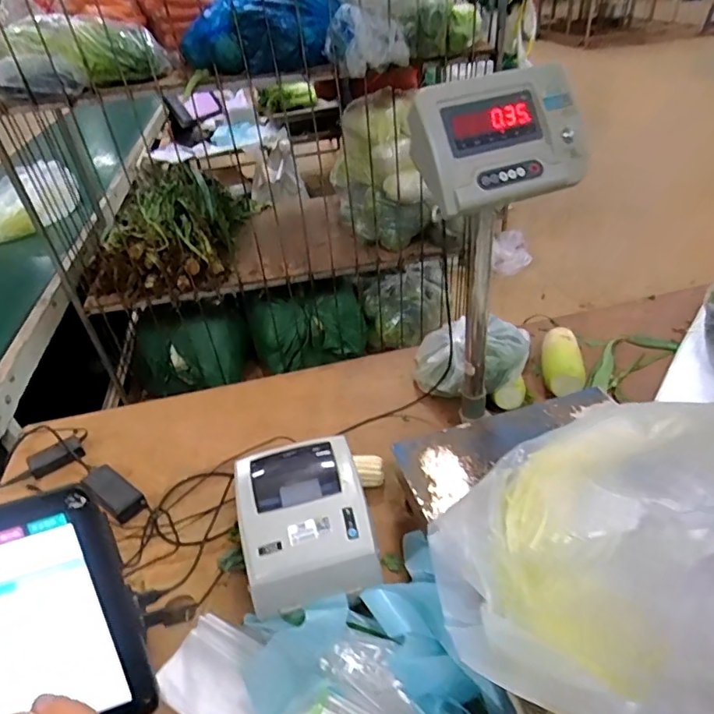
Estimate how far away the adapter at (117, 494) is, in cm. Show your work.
Edge pixels: (90, 469), (137, 514)
True span ~ 12.3 cm
Span in pixels = sqrt((137 - 90)**2 + (514 - 469)**2) = 65 px
Focal length ~ 510 px
Distance = focal length * true span / span in pixels = 510 * 12.3 / 65 = 96.5 cm
